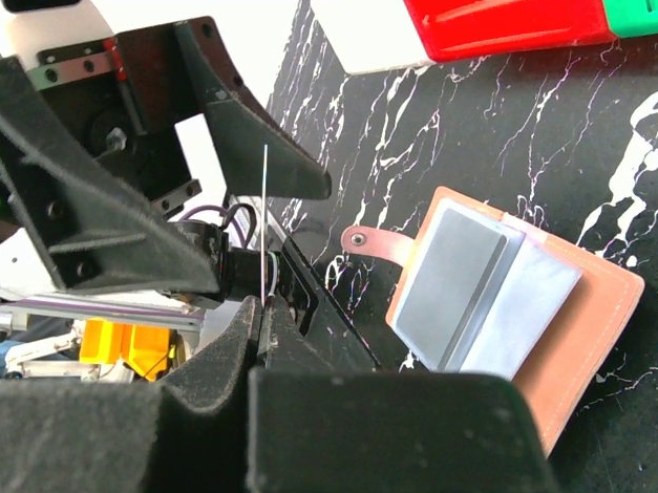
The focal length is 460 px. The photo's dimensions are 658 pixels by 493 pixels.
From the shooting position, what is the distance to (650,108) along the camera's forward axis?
208mm

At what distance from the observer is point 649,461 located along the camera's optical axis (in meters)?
0.183

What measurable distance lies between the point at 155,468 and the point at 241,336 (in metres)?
0.064

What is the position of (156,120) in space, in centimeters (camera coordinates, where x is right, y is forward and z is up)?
(-9.1, 23.2, 6.7)

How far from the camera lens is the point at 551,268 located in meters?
0.206

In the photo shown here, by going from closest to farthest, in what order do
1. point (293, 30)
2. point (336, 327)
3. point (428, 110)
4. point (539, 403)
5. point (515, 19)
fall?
point (539, 403) < point (515, 19) < point (428, 110) < point (336, 327) < point (293, 30)

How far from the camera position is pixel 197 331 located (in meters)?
0.837

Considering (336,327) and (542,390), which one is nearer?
(542,390)

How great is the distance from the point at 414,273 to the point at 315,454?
28.1 centimetres

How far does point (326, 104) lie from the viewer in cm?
50.6

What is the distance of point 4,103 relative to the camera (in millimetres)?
159

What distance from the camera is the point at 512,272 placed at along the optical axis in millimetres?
239

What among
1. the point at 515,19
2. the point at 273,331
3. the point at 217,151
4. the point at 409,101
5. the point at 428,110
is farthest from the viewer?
the point at 409,101

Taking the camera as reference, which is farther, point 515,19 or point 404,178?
point 404,178

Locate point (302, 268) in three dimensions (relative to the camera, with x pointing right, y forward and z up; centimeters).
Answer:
(-2.9, 49.0, -2.3)

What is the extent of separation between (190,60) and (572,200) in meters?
0.209

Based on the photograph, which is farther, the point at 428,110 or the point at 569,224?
the point at 428,110

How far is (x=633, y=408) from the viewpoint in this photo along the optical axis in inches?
7.51

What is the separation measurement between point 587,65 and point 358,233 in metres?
0.165

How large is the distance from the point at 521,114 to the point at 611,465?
18.0cm

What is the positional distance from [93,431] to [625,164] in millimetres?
240

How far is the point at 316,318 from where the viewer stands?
446 millimetres

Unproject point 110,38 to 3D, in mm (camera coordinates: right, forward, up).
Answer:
(-107, 214, 102)
